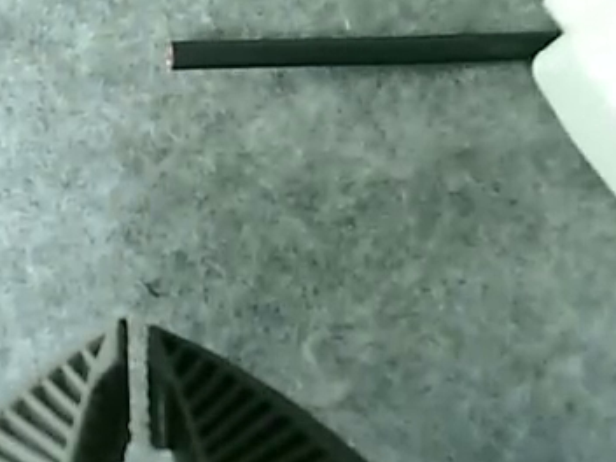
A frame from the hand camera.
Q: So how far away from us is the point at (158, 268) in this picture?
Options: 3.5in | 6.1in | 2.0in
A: 6.1in
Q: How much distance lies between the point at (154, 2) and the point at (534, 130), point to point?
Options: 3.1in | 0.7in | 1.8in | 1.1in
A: 3.1in
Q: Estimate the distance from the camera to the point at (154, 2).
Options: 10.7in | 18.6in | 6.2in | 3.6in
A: 6.2in
